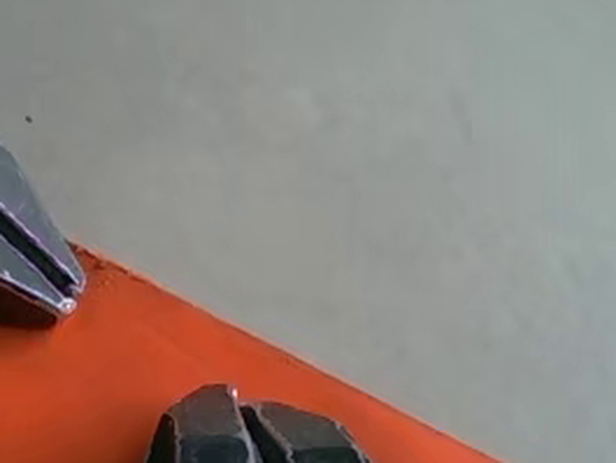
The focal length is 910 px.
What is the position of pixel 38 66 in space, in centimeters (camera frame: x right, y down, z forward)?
(-4.2, -2.6, 13.9)

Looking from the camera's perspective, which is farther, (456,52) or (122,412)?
(456,52)

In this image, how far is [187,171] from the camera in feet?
0.43

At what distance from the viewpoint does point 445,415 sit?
11.2 cm

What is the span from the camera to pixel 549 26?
0.15 metres

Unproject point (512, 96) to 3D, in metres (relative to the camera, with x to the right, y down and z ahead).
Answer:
(0.030, -0.020, 0.144)

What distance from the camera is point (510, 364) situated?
0.12m

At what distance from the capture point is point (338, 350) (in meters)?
0.12

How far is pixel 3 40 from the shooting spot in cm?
14.1

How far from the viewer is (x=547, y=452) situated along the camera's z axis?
0.361ft

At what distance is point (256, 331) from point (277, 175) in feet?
0.08

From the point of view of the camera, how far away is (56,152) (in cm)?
13.0

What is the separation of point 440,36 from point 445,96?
0.01m

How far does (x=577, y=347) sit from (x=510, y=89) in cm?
4.4

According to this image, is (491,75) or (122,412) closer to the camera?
(122,412)

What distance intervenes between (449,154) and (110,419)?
64 millimetres

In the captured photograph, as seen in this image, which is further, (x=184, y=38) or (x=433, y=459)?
(x=184, y=38)

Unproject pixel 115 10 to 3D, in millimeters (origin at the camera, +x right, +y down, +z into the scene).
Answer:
(-31, -35, 147)

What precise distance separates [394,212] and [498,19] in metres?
0.04

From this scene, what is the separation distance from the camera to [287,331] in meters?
0.12
